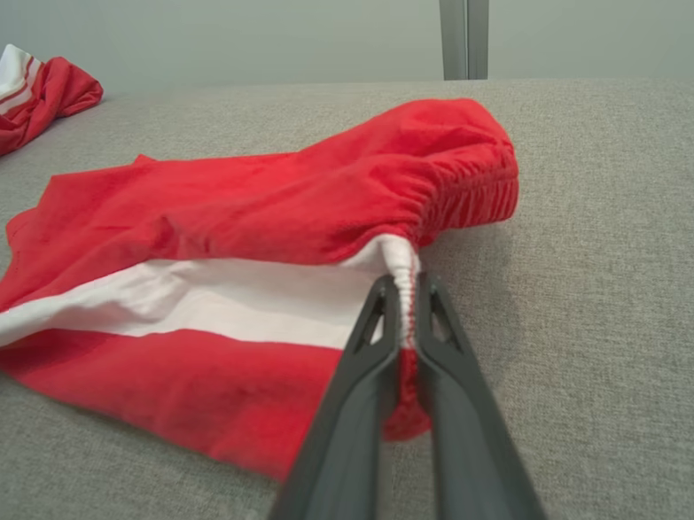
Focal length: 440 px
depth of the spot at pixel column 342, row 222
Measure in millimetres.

~140 mm

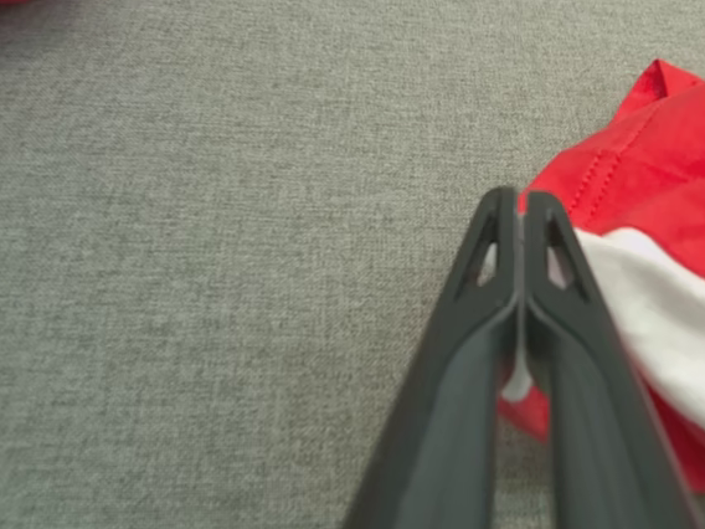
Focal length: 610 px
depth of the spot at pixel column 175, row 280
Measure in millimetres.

~153 mm

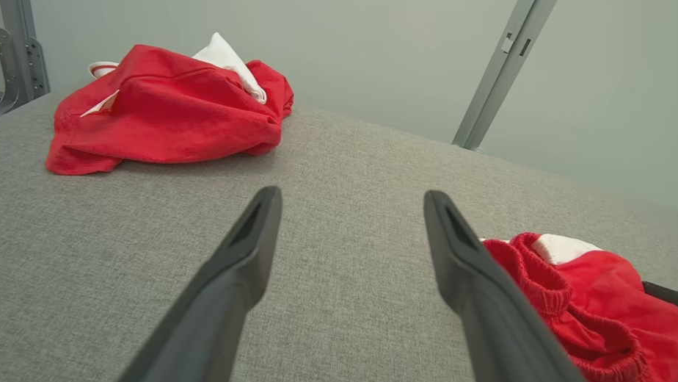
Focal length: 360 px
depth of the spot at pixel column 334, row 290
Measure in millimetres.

~239 mm

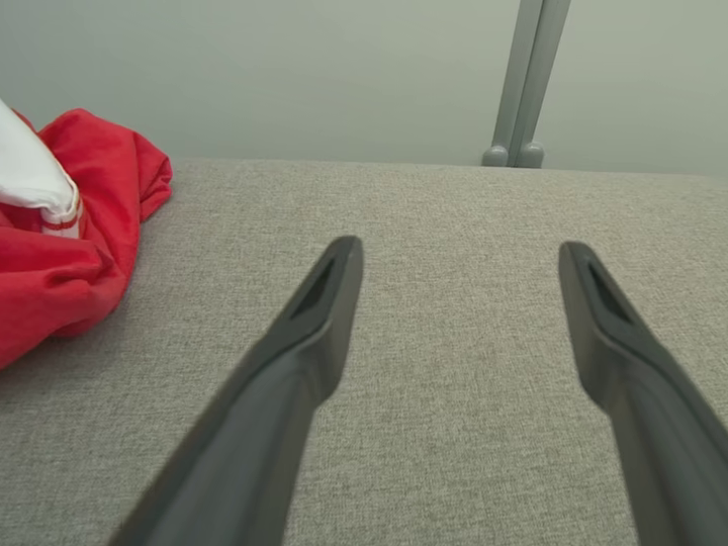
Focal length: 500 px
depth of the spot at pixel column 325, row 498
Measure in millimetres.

~189 mm

